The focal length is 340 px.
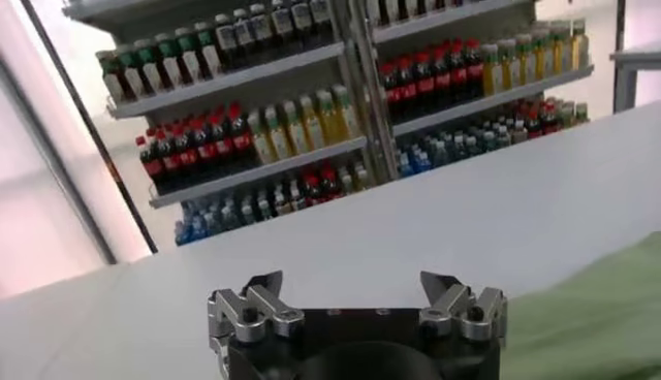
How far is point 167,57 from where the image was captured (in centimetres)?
120.3

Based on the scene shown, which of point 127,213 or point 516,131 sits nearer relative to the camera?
point 516,131

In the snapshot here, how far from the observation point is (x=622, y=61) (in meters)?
1.216

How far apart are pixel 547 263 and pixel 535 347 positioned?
121 mm

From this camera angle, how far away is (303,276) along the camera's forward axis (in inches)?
18.64

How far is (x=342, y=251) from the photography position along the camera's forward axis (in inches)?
19.81

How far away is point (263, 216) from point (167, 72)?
645mm

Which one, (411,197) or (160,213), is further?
(160,213)

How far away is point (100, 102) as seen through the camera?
168.9 cm

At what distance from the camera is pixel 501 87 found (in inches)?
54.19

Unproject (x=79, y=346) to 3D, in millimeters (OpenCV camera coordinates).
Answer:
(-344, 206, 461)

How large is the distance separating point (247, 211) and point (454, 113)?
0.927 m

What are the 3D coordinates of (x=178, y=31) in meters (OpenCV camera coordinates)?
(-0.538, -0.578, 1.192)

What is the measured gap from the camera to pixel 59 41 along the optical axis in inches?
62.79

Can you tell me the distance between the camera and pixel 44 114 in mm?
1744

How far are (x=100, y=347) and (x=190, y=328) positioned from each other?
0.130 m

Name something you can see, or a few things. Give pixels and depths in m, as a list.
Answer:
- shirt (593, 314): 0.290 m

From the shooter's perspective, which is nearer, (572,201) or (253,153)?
(572,201)
